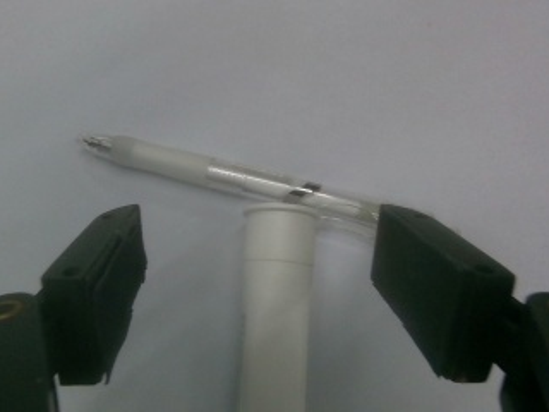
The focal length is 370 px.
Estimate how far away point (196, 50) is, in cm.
16.4
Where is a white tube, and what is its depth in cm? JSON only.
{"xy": [282, 224], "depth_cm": 13.1}
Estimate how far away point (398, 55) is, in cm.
16.4
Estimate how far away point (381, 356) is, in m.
0.131
